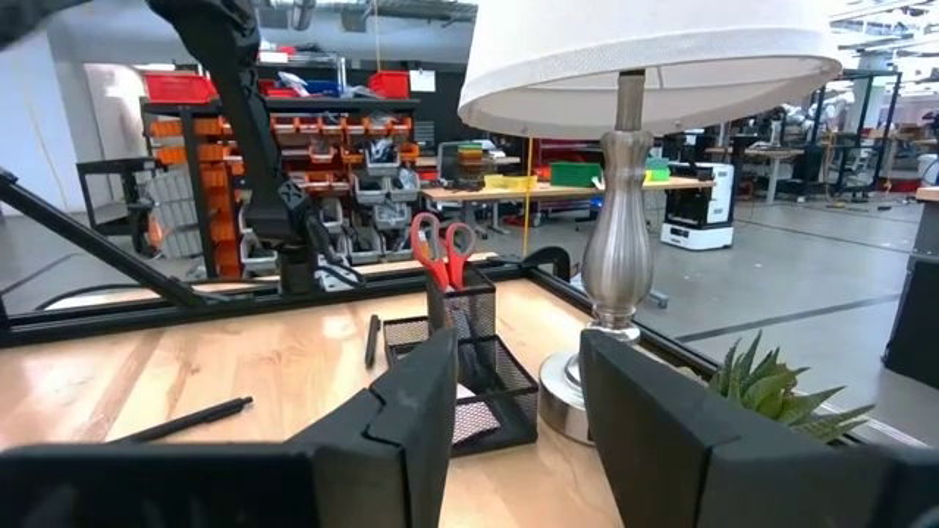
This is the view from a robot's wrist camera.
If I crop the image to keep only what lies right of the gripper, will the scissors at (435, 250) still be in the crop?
no
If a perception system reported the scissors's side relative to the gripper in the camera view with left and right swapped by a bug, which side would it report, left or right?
right
